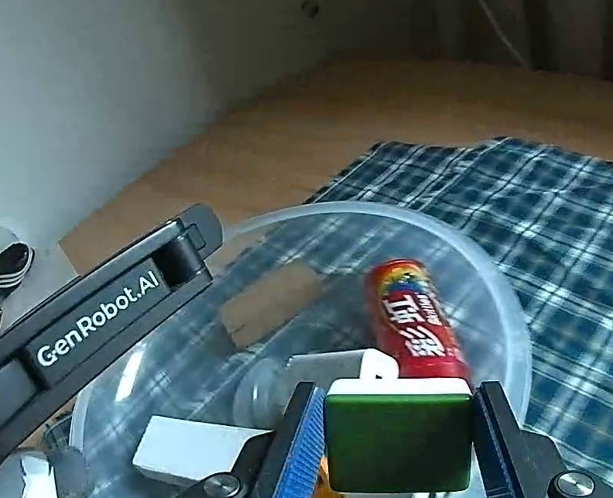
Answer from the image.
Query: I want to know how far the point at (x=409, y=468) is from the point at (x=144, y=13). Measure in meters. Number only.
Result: 0.546
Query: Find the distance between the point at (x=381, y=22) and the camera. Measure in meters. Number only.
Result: 0.663
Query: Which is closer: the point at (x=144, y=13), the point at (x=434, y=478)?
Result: point at (x=434, y=478)
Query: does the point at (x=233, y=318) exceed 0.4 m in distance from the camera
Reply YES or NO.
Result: NO
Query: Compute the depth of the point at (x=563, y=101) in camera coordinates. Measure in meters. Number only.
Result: 0.373
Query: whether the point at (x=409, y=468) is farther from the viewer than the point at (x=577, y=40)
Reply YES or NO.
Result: NO
